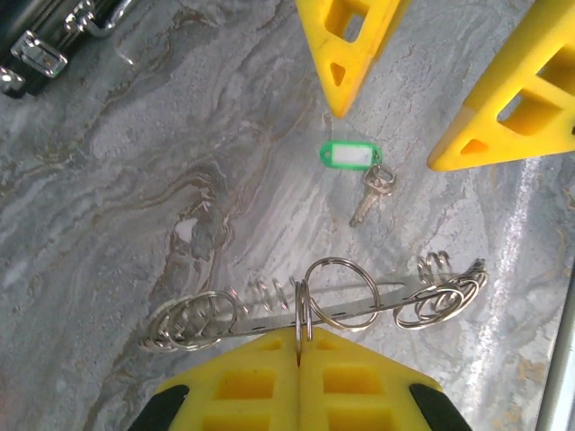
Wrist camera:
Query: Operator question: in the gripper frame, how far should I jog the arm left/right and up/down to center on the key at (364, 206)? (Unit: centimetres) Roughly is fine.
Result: right 5, down 4
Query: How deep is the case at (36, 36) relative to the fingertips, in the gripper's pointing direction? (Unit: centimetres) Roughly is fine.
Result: 26
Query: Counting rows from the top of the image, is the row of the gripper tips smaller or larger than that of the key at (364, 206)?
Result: larger
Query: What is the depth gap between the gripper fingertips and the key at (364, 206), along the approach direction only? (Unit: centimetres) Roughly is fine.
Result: 19
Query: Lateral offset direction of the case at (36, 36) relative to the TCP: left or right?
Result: left
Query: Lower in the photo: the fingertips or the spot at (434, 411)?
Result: the spot at (434, 411)
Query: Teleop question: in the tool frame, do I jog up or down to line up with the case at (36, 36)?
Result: up
